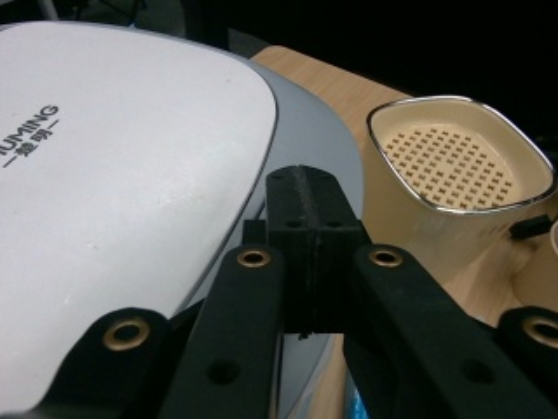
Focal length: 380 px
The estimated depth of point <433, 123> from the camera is 38.7 cm.
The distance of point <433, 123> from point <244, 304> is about 37.7 cm.
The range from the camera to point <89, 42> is 18.3 cm.
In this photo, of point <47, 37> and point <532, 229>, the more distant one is point <532, 229>.
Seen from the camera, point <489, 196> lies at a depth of 33.4 cm.
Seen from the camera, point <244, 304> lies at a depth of 6.4 cm.
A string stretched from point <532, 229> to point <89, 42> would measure 44.5 cm.
